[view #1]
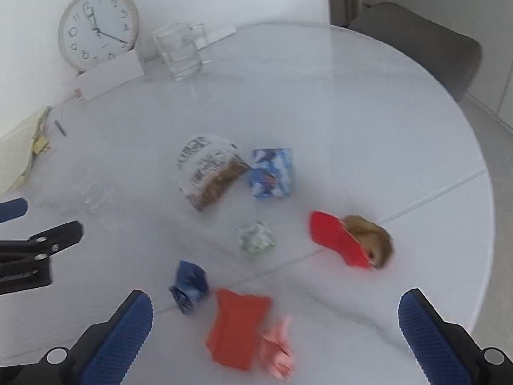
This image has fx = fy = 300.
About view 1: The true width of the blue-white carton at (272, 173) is 5.2 centimetres.
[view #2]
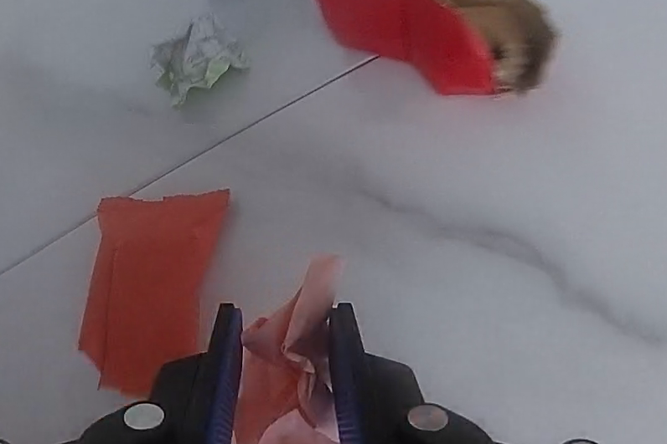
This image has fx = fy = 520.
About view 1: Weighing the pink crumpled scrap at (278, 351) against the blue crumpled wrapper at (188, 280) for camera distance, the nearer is the pink crumpled scrap.
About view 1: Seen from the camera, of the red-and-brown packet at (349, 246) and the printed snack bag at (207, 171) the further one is the printed snack bag.
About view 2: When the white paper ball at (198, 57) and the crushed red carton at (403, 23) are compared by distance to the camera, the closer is the crushed red carton.
